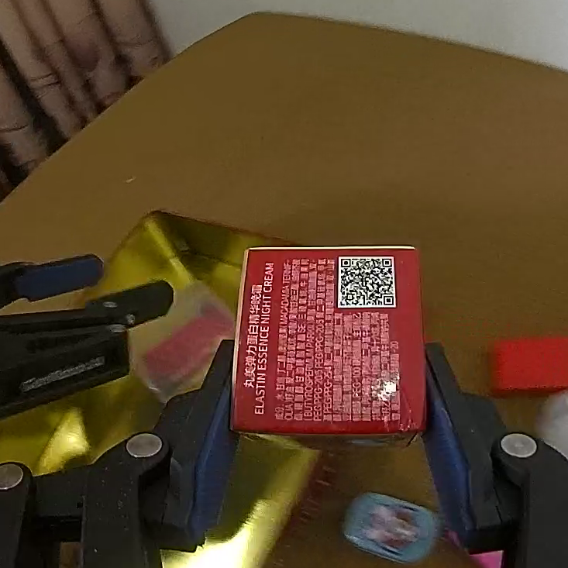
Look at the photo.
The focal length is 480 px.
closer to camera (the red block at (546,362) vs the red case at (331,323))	The red case.
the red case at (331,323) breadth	41 millimeters.
